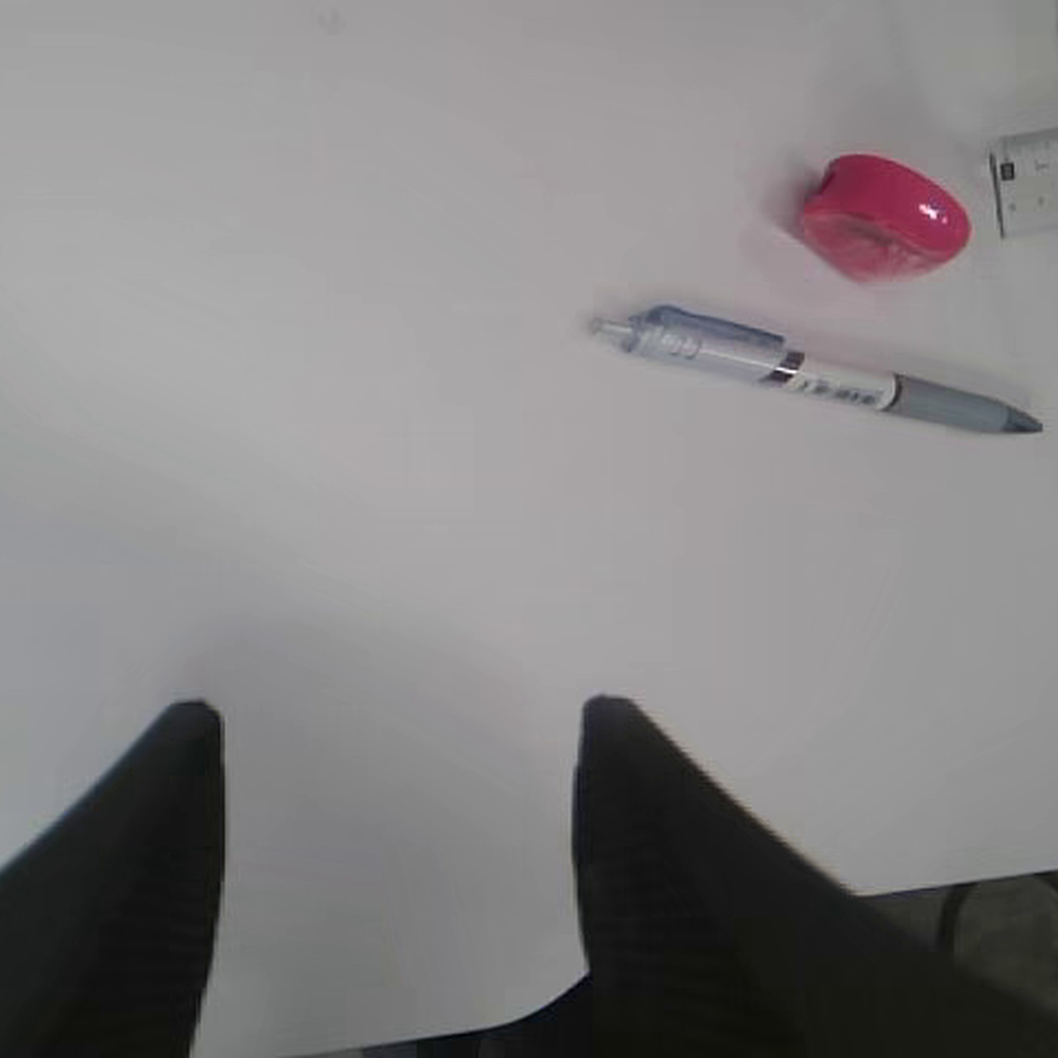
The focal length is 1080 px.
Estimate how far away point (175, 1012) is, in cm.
9.8
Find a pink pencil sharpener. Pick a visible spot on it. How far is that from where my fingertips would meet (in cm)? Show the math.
Where the fingertips would meet: pixel (402, 779), depth ~ 12.0 cm
Pink pencil sharpener: pixel (882, 214), depth ~ 29.4 cm
Ahead = object depth - fingertip depth = 29.4 - 12.0 = 17.4 cm
Right of the fingertips ~ 13.2 cm
Down from the fingertips ~ -10.7 cm
Straight-line distance = sqrt(ahead**2 + right**2 + down**2) = sqrt(17.4**2 + 13.2**2 + (-10.7)**2) = 24.3 cm
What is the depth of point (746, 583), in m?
0.327
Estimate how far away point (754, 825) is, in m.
0.091
